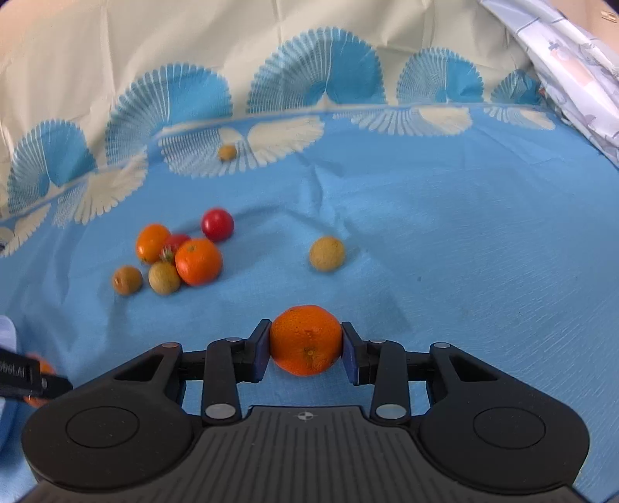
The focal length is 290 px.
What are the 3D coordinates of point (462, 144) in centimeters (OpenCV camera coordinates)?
(22.4, -16.6, 35.3)

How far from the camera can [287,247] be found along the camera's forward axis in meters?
0.236

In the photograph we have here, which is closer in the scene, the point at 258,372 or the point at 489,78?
the point at 258,372

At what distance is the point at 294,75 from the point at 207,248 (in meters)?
0.349

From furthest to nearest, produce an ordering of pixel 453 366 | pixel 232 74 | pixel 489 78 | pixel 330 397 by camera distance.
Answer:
pixel 489 78 → pixel 232 74 → pixel 330 397 → pixel 453 366

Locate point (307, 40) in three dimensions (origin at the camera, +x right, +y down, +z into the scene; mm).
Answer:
(1, -357, 373)

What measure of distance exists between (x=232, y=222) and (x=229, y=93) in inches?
10.54

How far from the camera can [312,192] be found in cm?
29.1

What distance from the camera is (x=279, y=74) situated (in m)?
0.389

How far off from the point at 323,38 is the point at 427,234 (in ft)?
1.250

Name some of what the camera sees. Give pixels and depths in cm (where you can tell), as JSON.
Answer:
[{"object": "bare orange", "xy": [306, 337], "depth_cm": 11.8}, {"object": "pale printed fabric", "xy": [573, 58]}, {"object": "lone longan", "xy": [327, 254], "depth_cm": 20.3}]

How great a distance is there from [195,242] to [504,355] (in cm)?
23.0

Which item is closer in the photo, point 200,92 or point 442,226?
point 442,226

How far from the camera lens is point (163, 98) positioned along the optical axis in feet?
1.312

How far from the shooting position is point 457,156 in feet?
1.076

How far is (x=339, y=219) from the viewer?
0.254 metres

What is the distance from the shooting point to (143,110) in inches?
15.70

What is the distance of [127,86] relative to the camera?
36.9 centimetres
